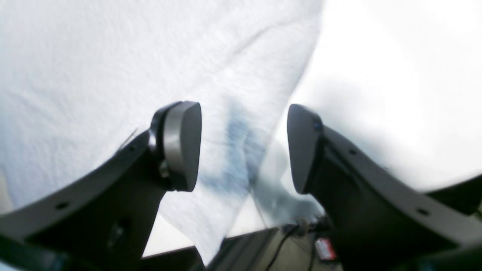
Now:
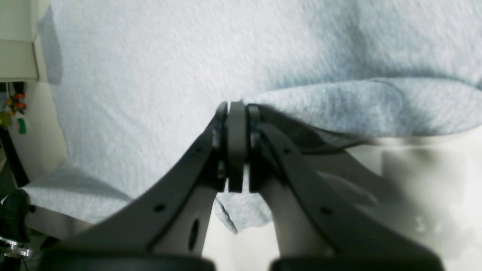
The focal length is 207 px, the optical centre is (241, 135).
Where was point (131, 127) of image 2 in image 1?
[46, 110]
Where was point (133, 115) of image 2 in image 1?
[47, 96]
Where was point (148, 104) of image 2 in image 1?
[59, 78]
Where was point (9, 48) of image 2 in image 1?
out of view
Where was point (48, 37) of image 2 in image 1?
out of view
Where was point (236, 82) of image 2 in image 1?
[129, 19]
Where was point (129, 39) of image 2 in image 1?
[34, 17]
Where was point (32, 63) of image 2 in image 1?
out of view
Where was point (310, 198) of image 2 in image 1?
on the gripper
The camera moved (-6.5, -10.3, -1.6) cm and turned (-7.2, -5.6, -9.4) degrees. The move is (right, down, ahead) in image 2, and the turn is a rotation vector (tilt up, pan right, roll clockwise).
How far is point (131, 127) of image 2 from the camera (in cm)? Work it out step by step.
Same point in image 1: (46, 110)
Lens distortion: small
Without the rotation = (46, 110) rotated by (7.2, 5.6, 9.4) degrees = (84, 58)
Parallax in y = 58 − 127 = -69 px
Pixels from centre = 58 − 135 = -77 px
Depth = (focal length × move down − pixels from centre × move ahead) / parallax = (207 × (-10.3) − (-77) × (-1.6)) / (-69) = (-2132.1 − 123.2) / (-69) = -2255.3 / (-69) = 32.7 cm
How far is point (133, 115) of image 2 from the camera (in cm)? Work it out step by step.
Same point in image 1: (47, 96)
Lens distortion: small
Without the rotation = (47, 96) rotated by (7.2, 5.6, 9.4) degrees = (86, 44)
Parallax in y = 44 − 115 = -71 px
Pixels from centre = 44 − 135 = -91 px
Depth = (focal length × move down − pixels from centre × move ahead) / parallax = (207 × (-10.3) − (-91) × (-1.6)) / (-71) = (-2132.1 − 145.6) / (-71) = -2277.7 / (-71) = 32.1 cm
